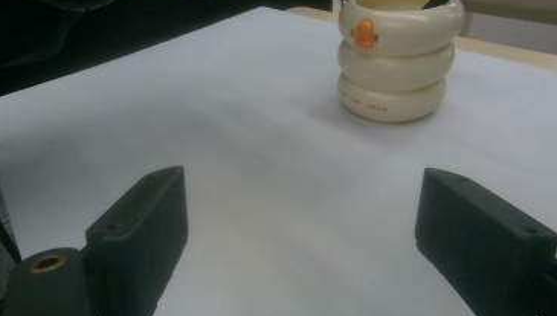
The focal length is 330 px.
pixel column 144, row 173 distance to camera: 29.0cm
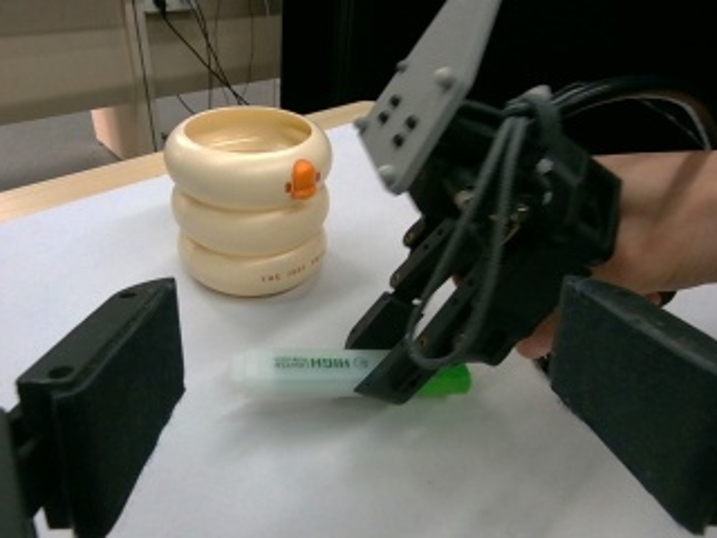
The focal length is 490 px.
pixel column 545, row 198 distance to camera: 17.3cm
